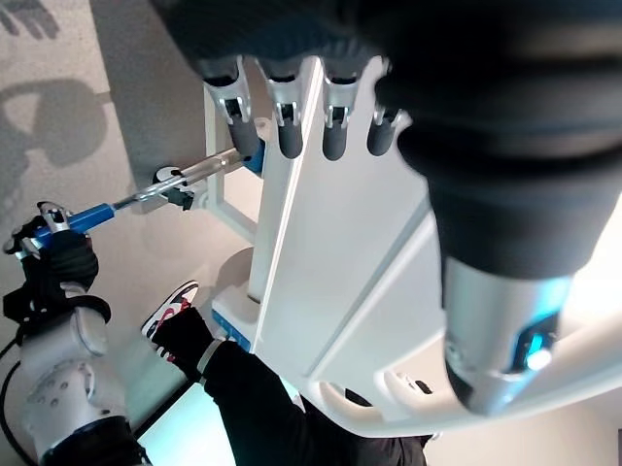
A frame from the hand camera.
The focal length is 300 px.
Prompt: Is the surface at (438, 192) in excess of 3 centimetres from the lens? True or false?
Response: True.

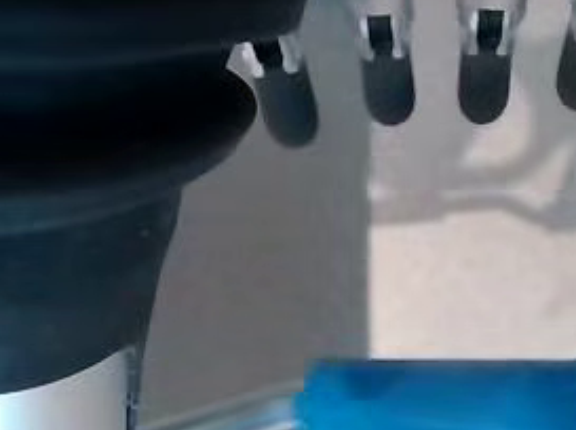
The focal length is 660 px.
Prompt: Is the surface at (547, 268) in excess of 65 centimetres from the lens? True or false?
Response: False.

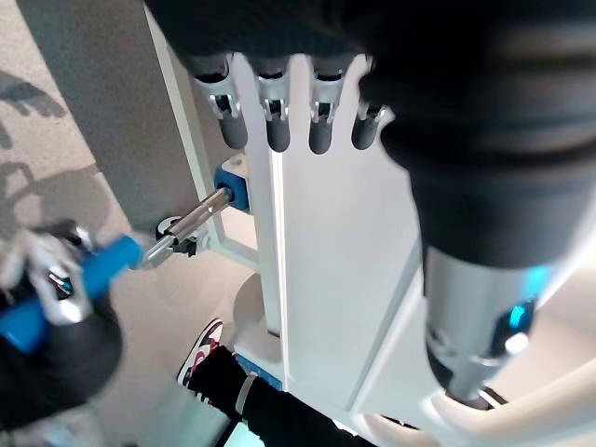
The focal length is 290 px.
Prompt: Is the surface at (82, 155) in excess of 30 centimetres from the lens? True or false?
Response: True.

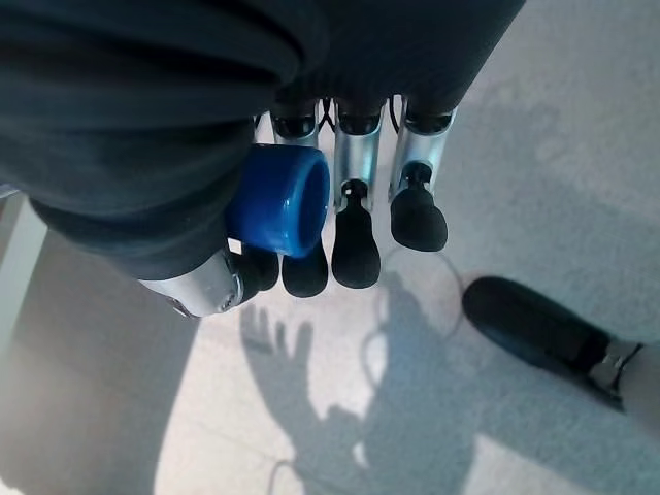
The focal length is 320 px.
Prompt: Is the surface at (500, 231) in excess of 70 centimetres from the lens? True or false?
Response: False.

